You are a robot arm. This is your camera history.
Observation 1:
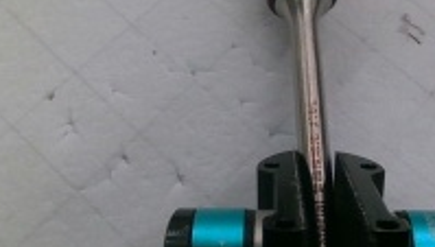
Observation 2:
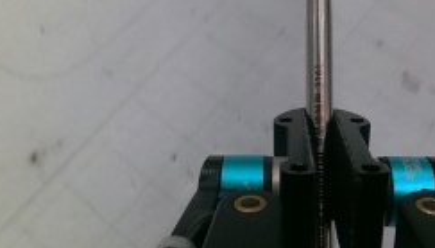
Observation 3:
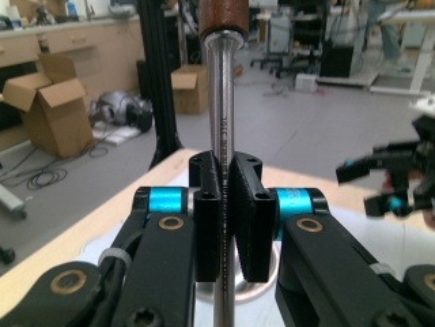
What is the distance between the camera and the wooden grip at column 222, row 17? 92 millimetres
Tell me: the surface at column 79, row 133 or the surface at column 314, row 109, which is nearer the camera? The surface at column 79, row 133
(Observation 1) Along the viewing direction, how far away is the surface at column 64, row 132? 119 millimetres
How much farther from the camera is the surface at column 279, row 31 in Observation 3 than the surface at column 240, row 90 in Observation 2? 3719 millimetres
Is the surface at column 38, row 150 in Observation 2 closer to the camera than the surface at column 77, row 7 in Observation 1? No
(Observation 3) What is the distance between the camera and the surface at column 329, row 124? 2486 millimetres
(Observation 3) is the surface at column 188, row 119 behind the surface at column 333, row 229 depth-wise Yes
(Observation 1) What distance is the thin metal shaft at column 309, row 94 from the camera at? 92 millimetres
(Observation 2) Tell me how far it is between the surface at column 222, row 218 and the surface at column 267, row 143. 78 millimetres
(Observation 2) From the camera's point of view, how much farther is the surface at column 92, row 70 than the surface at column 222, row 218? 99 millimetres
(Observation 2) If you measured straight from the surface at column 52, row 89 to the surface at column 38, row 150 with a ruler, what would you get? 26 millimetres
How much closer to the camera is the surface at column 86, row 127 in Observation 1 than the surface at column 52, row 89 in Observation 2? 47 millimetres
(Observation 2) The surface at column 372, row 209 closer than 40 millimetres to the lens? No
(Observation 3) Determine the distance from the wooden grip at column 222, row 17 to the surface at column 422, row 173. 349 millimetres
